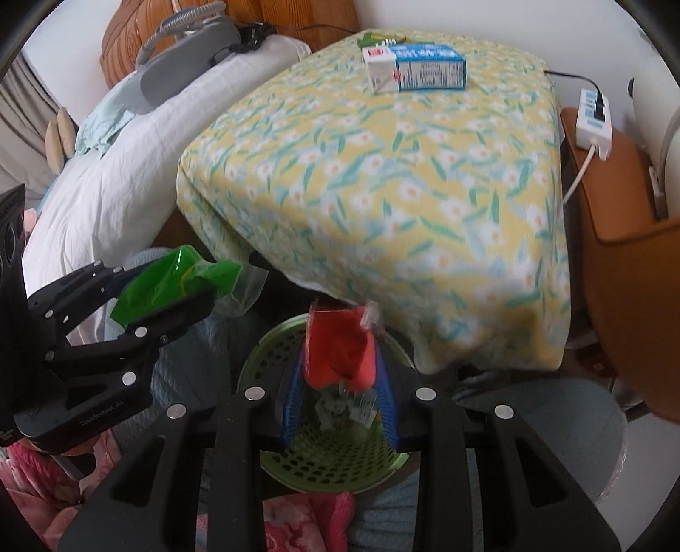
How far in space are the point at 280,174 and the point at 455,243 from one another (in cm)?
14.3

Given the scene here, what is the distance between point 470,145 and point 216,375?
1.170 ft

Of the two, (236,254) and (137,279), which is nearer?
(137,279)

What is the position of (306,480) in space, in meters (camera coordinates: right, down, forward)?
(-0.047, 0.289, 0.296)

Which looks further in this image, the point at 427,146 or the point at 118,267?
the point at 427,146

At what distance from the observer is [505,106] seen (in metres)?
0.183

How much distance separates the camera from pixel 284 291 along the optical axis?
0.454 metres

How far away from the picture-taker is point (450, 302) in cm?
16.3

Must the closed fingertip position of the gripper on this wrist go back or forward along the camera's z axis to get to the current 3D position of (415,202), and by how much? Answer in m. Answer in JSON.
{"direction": "forward", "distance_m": 0.026}

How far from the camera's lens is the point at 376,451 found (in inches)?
15.16

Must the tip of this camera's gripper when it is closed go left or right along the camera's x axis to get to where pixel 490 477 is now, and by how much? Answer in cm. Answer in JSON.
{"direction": "right", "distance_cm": 4.2}

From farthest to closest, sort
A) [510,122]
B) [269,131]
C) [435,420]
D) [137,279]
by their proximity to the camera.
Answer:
1. [269,131]
2. [510,122]
3. [137,279]
4. [435,420]

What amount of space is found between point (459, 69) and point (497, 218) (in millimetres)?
187

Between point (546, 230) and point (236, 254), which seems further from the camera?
point (236, 254)

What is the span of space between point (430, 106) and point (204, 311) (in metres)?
0.256

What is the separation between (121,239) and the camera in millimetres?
253

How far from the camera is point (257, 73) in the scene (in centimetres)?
31.8

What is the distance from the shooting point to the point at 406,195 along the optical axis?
0.521 feet

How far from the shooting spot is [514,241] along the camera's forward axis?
5.12 inches

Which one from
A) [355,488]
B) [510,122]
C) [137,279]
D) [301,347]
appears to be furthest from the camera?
[355,488]

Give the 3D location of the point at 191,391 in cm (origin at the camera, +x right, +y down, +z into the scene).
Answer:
(-16.5, 12.5, 24.0)

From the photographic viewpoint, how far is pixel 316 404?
52.8 centimetres

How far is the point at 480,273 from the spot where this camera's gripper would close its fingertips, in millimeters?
90

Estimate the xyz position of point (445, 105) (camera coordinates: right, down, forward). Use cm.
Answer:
(10.3, -16.9, 19.8)

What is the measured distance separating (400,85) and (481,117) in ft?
0.300

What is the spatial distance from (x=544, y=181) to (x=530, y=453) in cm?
18.3

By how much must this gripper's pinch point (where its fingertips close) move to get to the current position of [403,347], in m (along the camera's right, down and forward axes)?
(0.086, 0.055, 0.210)
